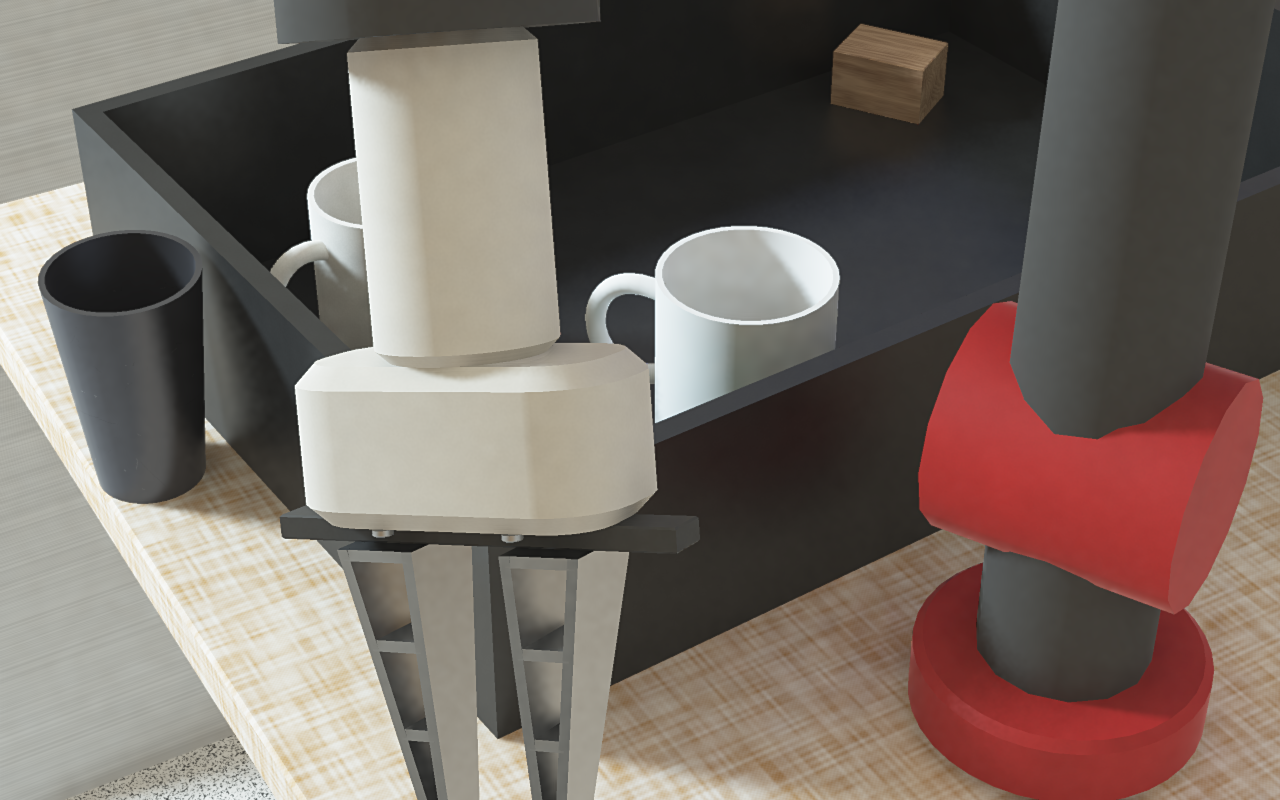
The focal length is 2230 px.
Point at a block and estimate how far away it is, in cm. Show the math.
Location: (889, 73)
Edge pixels: (833, 61), (943, 85)
Size in pixels = √((943 - 833)² + (85 - 61)²) = 113 px
True size ≈ 6.9 cm
Depth = focal length · true size / size in pixels = 2230 · 6.9 / 113 = 136.2 cm
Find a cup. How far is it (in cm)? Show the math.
Location: (133, 357)
Edge pixels: (119, 231), (124, 501)
Size in pixels = √((124 - 119)² + (501 - 231)²) = 270 px
True size ≈ 12.8 cm
Depth = focal length · true size / size in pixels = 2230 · 12.8 / 270 = 105.7 cm
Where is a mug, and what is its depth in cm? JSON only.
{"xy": [729, 290], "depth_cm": 111.1}
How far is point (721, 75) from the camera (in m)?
1.363
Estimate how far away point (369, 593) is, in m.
0.527
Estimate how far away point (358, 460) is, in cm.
50.7
